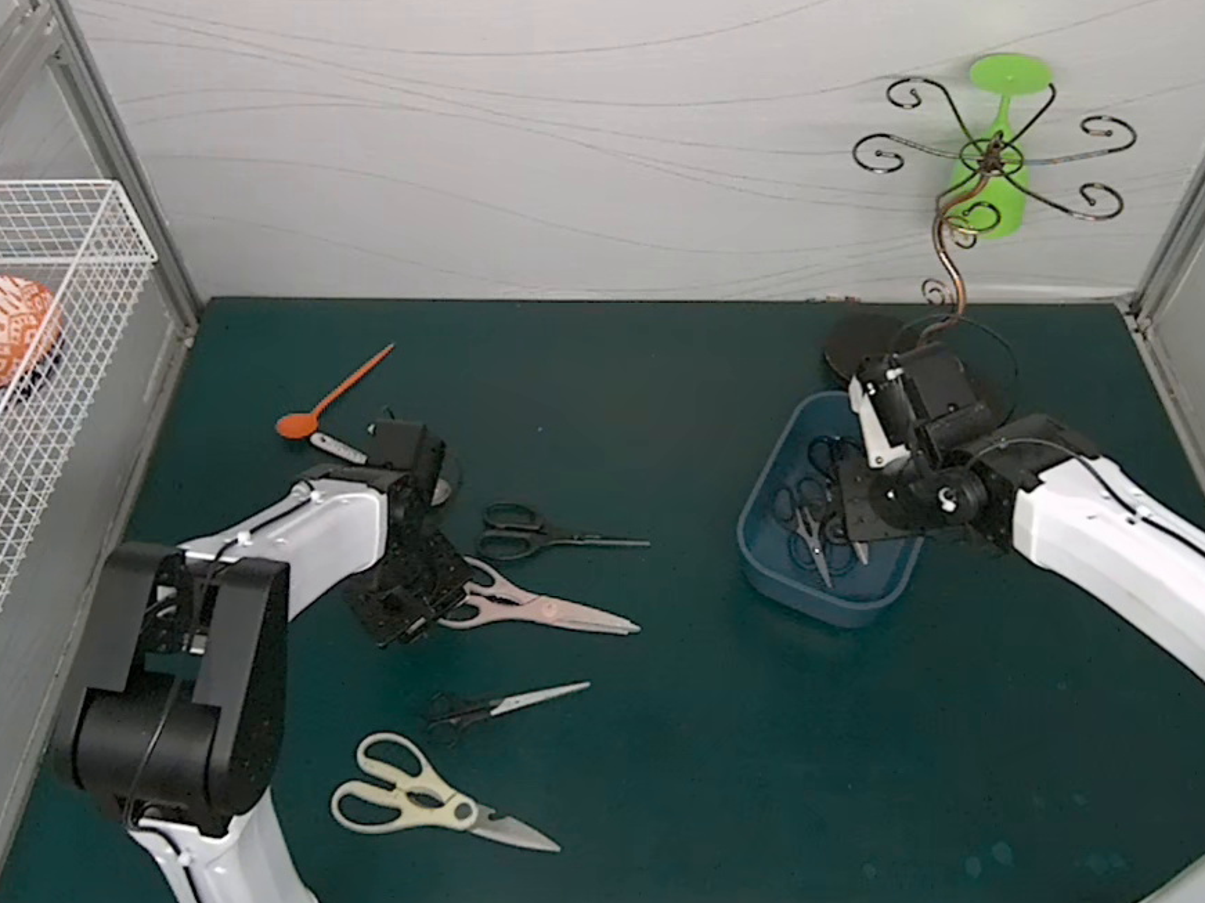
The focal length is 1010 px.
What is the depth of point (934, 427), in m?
0.679
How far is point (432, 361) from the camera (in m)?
1.173
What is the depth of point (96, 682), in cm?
50.3
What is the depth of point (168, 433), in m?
1.109
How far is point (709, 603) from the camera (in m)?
0.986
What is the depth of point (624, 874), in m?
0.823
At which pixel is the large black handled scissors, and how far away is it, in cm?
(512, 533), 103.0 cm
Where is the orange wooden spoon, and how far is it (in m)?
(306, 425), 1.117 m
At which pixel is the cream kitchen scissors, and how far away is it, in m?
(404, 787), 0.861 m
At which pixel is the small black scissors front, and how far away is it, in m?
(448, 718), 0.905 m
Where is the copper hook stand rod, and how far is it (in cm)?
(977, 198), 95.3 cm
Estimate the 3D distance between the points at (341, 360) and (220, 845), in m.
0.719
